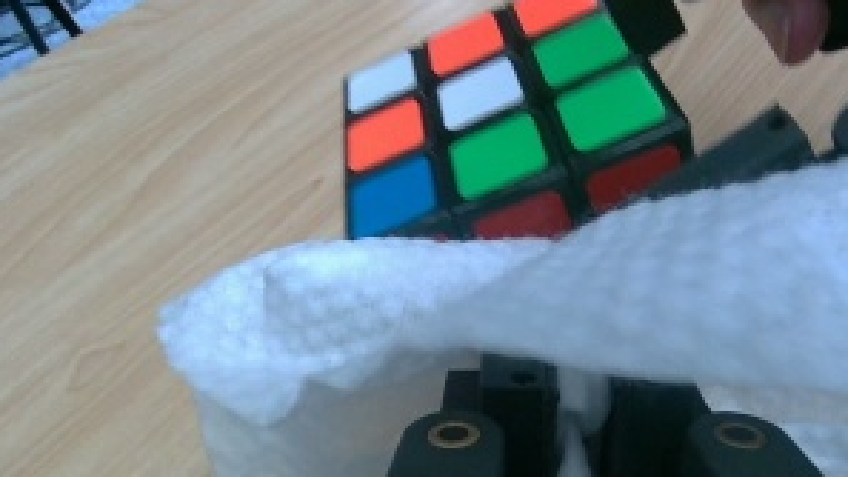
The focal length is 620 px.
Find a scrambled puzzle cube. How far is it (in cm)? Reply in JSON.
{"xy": [518, 124], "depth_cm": 10.0}
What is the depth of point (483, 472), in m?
0.067
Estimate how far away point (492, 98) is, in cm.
10.6
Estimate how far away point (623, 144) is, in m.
0.090
